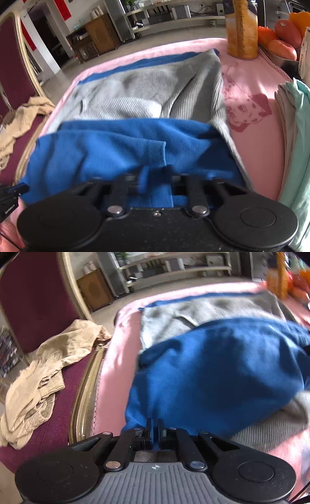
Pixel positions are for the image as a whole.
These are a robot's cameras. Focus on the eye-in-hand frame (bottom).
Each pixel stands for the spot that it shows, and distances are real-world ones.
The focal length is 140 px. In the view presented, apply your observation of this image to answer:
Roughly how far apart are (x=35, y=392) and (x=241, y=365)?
28.5cm

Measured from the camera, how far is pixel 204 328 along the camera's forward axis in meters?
0.196

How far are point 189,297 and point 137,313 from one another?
0.177m

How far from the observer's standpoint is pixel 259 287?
1.179ft

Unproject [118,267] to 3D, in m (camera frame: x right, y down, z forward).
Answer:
(-0.549, -1.758, 1.480)

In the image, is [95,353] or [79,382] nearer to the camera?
[79,382]

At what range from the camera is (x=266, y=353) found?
141 millimetres

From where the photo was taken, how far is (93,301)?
174.3 centimetres

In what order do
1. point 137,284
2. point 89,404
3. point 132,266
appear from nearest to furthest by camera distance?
point 89,404
point 132,266
point 137,284

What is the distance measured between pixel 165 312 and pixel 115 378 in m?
0.214

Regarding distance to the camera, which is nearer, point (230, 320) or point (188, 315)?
point (230, 320)

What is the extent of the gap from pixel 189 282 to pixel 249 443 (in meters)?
2.183

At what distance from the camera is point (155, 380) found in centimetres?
17.5

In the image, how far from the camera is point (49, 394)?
0.588 ft

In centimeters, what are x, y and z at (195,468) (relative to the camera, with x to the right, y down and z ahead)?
(1.7, 3.6, 5.4)

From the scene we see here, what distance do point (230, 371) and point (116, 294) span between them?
7.685 feet

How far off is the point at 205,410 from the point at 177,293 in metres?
0.461

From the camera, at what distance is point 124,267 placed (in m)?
1.502

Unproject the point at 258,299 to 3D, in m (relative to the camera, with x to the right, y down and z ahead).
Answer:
(0.306, -0.265, 0.283)

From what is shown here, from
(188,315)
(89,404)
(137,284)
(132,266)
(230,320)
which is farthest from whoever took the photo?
(137,284)

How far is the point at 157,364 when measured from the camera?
0.185 m

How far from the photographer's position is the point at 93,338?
275mm

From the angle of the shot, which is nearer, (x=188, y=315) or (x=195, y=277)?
(x=188, y=315)
